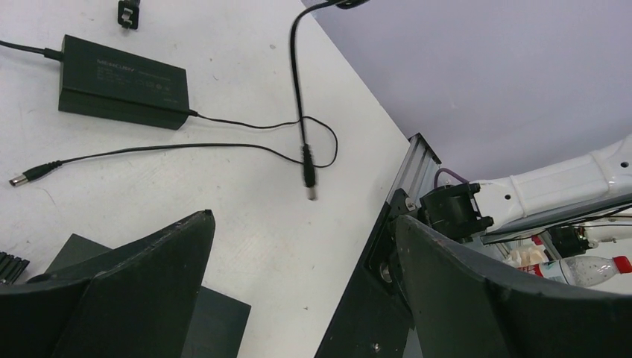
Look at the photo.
Query: 5 cm of clearance, enough for the black power brick at pixel (119,86)?
Result: No.
Query: What's the distance to the black power brick at pixel (119,86) from the camera position in centimetres?
Result: 28.7 cm.
